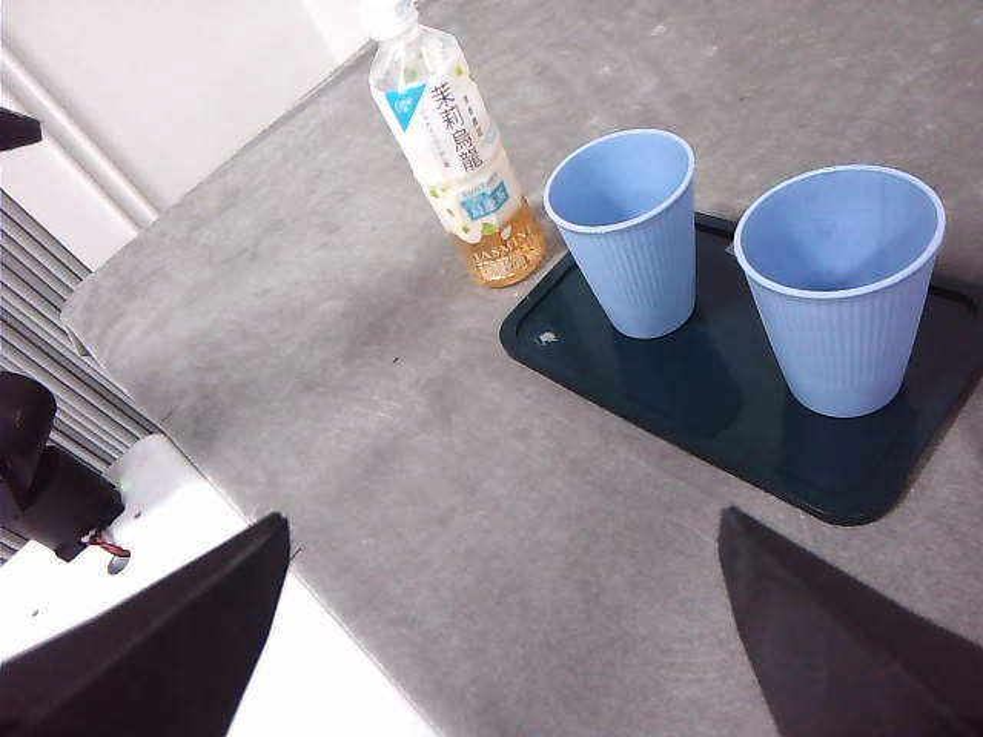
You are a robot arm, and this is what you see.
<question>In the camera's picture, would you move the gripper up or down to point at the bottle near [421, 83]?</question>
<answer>Shift up, then it points at the bottle.</answer>
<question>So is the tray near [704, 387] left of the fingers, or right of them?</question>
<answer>That's right.</answer>
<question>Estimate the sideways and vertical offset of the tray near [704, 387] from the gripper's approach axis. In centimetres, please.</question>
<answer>Move 11.7 centimetres to the right and 8.6 centimetres down.</answer>
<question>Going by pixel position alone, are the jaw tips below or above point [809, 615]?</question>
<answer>The jaw tips appear above point [809, 615] in the image.</answer>
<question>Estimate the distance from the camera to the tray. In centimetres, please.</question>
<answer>Looks like 40.4 centimetres.</answer>
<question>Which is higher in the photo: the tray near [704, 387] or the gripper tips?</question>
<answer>The tray near [704, 387] is higher in the photo.</answer>
